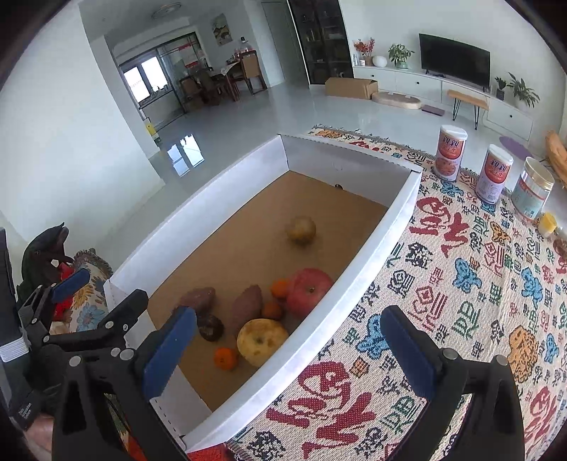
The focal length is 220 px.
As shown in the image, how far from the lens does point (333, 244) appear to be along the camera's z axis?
1.128ft

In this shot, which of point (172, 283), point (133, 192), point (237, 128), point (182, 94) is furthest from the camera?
point (182, 94)

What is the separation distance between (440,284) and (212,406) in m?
0.37

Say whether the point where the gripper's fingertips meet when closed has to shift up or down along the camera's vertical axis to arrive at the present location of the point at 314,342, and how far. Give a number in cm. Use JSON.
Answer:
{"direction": "down", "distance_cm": 6.7}

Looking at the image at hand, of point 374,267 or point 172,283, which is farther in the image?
point 172,283

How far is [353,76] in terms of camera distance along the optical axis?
7.182 ft

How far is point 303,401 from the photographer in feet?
0.72

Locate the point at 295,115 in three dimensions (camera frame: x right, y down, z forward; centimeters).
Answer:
(9.4, -144.3, 215.2)

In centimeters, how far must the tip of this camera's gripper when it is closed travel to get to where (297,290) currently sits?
12.7

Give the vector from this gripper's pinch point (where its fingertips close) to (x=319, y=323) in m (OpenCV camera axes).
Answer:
(0.029, 0.035, 0.057)

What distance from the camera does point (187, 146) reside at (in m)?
2.35

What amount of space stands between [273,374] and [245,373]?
110mm

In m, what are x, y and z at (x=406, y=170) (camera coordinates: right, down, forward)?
(0.184, -0.113, 0.285)

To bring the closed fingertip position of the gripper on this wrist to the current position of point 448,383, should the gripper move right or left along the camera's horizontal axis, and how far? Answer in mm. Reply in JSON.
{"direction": "right", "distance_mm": 55}

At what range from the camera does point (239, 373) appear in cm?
25.0

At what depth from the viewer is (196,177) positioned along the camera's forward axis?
5.752ft

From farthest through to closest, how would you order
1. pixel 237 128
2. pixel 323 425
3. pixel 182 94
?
pixel 182 94 > pixel 237 128 > pixel 323 425

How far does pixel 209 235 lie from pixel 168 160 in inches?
98.37

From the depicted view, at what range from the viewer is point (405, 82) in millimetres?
1788

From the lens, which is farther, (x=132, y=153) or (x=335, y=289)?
(x=132, y=153)

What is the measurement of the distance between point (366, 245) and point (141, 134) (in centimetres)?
337.7

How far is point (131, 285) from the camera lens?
0.32m

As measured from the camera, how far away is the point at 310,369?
0.24 meters

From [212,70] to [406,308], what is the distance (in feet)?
18.75

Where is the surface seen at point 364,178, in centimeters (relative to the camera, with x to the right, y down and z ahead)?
(13.8, -11.6, 36.1)

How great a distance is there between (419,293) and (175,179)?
2.14 meters
